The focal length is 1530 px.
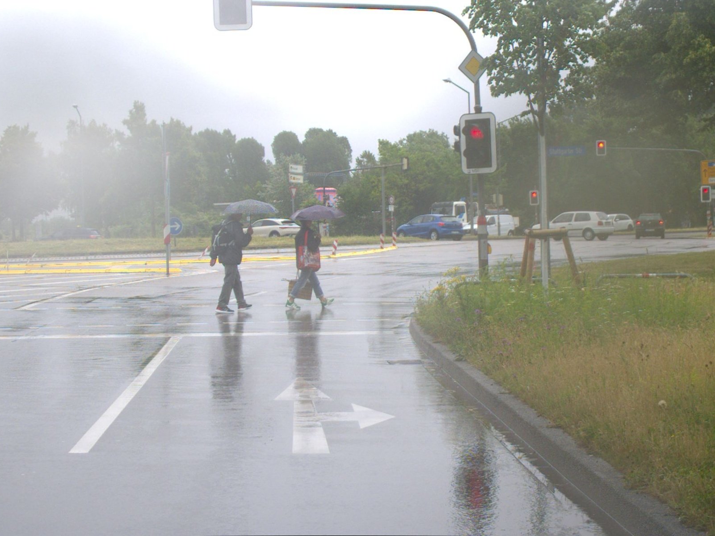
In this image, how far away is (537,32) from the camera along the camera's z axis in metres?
17.6

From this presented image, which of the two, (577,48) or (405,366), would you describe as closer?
(577,48)

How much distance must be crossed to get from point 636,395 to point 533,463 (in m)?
1.24

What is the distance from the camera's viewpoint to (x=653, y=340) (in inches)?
556

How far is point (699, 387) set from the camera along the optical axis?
34.6ft

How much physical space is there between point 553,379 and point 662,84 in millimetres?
21364

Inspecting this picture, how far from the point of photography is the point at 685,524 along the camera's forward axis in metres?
7.24

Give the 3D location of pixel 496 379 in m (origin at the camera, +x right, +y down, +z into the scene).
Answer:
(1.23, 0.98, 13.58)

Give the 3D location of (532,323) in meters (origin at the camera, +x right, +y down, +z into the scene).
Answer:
(1.80, 0.57, 15.78)

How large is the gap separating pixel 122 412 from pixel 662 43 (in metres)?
23.0

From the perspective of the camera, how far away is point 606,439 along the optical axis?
938 cm

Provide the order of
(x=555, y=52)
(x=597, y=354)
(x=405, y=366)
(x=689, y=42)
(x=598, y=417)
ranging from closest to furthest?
(x=598, y=417)
(x=597, y=354)
(x=555, y=52)
(x=689, y=42)
(x=405, y=366)

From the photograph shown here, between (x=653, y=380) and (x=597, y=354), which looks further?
(x=597, y=354)

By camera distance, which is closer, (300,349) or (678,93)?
(300,349)

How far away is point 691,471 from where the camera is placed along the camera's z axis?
7968 millimetres

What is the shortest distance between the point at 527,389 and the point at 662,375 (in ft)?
3.44

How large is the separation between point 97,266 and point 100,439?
107 feet

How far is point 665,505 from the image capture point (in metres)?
7.61

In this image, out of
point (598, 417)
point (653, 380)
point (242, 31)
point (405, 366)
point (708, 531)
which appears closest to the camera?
point (708, 531)

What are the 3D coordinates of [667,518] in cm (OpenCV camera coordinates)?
(148, 119, 734)

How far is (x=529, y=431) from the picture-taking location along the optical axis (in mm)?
10720

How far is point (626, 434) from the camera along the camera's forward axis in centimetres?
906

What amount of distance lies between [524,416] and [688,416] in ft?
5.71
